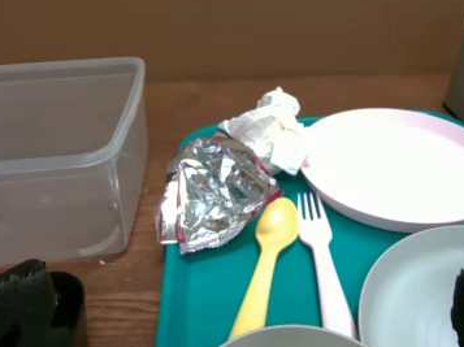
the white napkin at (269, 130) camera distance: 37.7 cm
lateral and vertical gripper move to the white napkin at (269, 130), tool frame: 1.3 cm to the right, then 9.1 cm down
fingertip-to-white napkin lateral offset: 1.3 cm to the right
